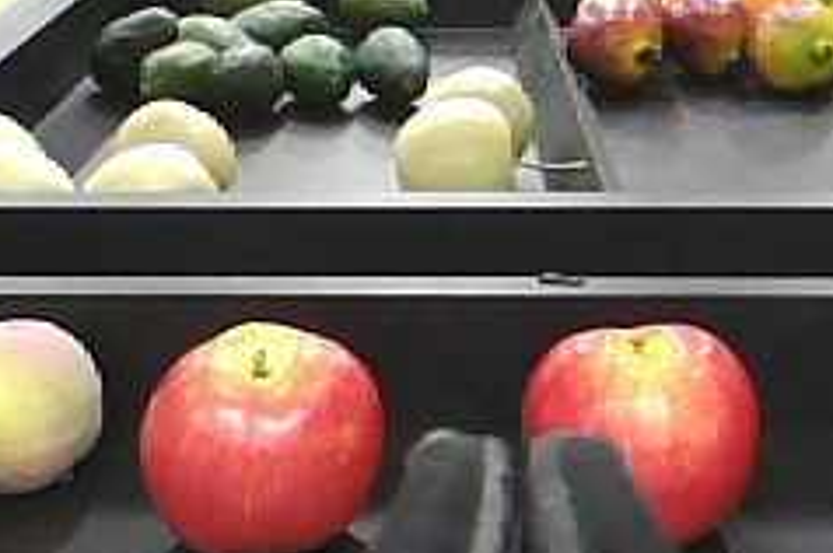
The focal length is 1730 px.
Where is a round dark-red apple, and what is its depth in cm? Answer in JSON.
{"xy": [666, 393], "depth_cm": 68.7}
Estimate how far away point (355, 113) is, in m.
1.332
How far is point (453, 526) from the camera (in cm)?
10.1
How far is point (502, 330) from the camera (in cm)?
80.4
